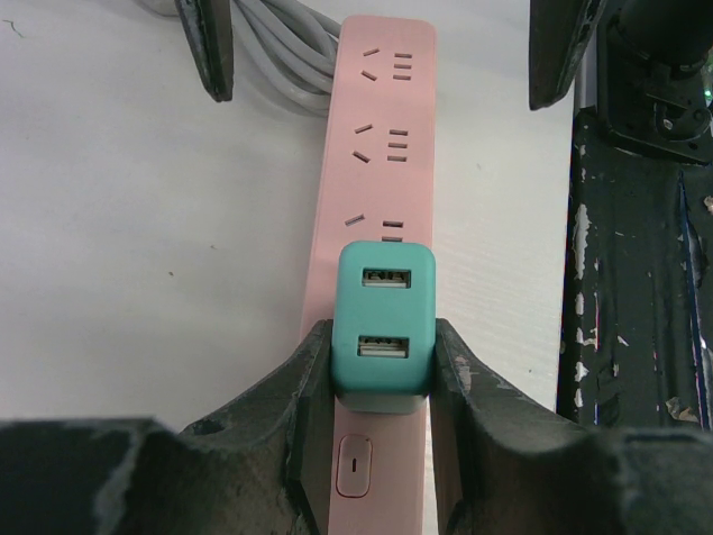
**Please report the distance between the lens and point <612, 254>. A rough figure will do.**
I'd estimate 0.24 m.

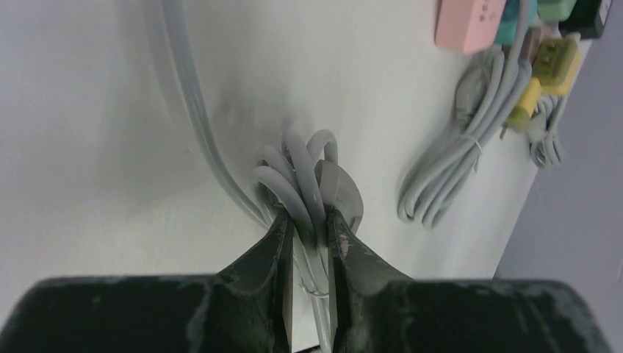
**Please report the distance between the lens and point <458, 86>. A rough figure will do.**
I'd estimate 0.28 m.

